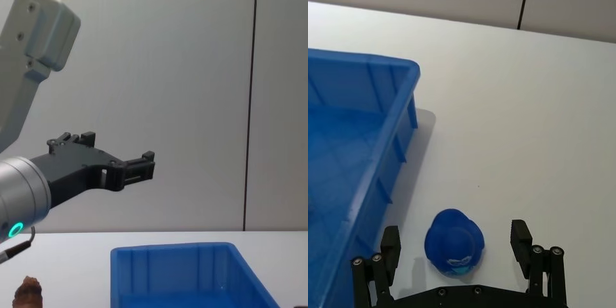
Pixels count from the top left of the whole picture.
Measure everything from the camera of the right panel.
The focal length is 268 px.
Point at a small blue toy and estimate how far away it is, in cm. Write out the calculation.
Location: (454, 240)
Opposite edges: (432, 222), (475, 265)
Size in the image = √((475 − 432)² + (265 − 222)²) = 61 px
Real size ≈ 4.7 cm
Distance from the camera = focal length × real size / size in the image = 268 × 4.7 / 61 = 20.6 cm
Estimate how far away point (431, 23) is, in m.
0.44
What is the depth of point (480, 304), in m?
0.10
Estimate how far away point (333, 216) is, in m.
0.24
